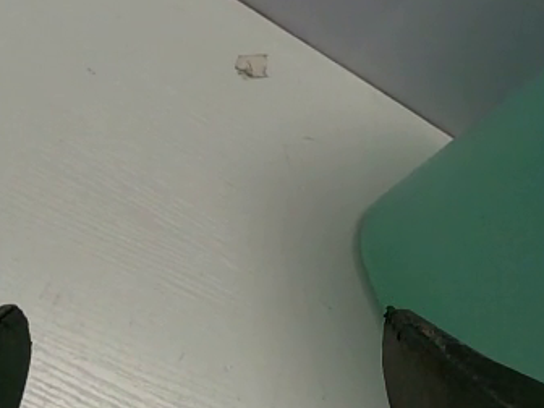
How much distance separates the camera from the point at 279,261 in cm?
42.5

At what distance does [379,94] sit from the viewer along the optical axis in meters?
0.53

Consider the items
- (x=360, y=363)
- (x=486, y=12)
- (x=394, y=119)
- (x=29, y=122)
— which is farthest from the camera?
(x=394, y=119)

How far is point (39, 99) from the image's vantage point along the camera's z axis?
1.289 ft

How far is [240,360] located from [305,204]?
0.12 m

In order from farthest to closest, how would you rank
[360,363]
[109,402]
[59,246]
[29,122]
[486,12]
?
[486,12]
[360,363]
[29,122]
[59,246]
[109,402]

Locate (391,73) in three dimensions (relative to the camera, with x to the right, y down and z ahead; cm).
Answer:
(9.3, -10.2, 51.8)

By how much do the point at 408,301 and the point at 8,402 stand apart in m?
0.31

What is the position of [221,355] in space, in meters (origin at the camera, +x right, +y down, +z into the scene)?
(-0.031, 0.092, 0.380)

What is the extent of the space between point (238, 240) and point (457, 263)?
13.7cm

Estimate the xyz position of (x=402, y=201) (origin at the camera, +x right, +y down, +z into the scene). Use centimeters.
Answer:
(8.3, -0.1, 41.8)

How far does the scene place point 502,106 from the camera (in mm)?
359

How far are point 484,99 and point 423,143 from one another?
5.6 centimetres

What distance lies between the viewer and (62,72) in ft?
1.34

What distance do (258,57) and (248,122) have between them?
5.9cm

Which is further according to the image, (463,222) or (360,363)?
(360,363)

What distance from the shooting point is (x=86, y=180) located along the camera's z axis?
385 mm

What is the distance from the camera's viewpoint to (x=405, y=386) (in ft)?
0.43

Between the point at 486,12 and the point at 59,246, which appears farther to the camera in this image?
the point at 486,12

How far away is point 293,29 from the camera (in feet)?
1.67

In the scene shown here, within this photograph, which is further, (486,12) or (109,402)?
(486,12)

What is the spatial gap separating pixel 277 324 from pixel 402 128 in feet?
0.69

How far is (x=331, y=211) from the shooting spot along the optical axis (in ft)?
1.51
